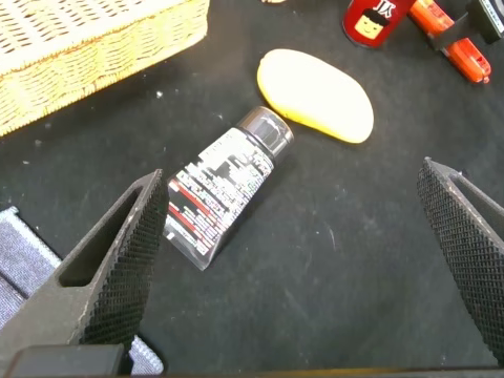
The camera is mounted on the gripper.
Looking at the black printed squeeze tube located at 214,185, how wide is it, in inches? 2.1 inches.
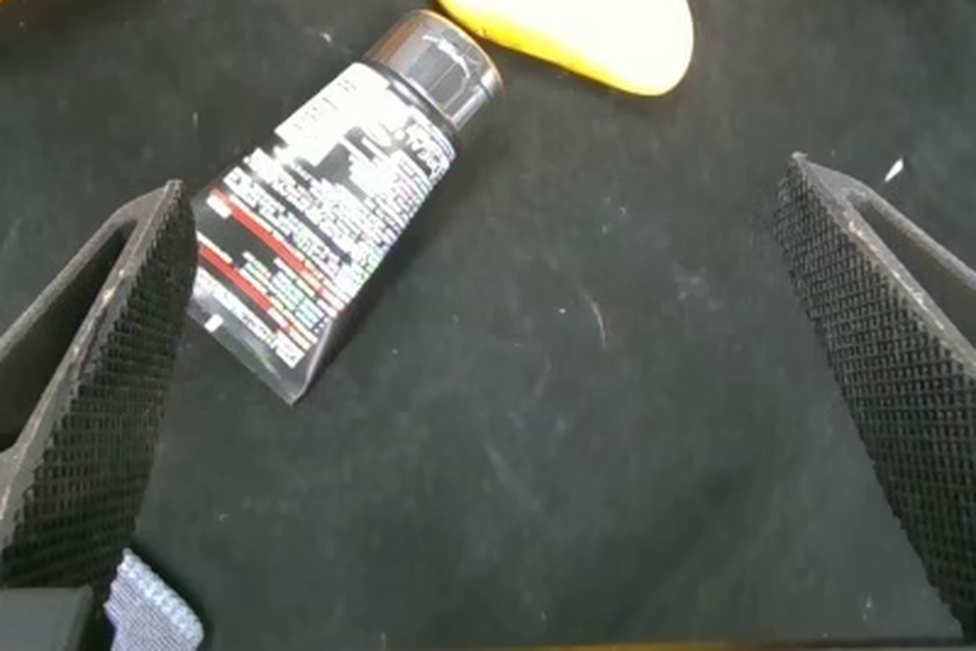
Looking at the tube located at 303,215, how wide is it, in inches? 2.1 inches.
